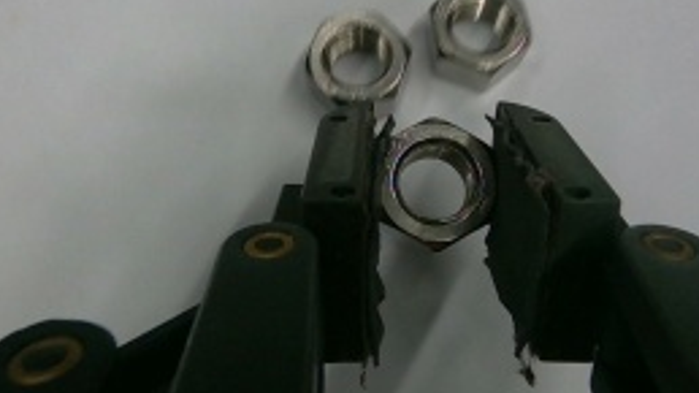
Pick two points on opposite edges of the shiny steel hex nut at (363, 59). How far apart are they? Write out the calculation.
Actual span: about 2.1 cm
Endpoints: (309, 46), (404, 70)
Span in the image = sqrt((404 - 309)^2 + (70 - 46)^2) = 98 px
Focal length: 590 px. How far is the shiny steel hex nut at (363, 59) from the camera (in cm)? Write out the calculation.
Distance = focal length * actual span / span in the image = 590 * 2.1 / 98 = 12.6 cm
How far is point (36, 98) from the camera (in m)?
0.136
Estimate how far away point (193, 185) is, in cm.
13.0
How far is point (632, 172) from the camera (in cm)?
13.1
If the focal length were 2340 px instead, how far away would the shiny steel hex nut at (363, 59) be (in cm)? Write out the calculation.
Distance = focal length * actual span / span in the image = 2340 * 2.1 / 98 = 50.1 cm
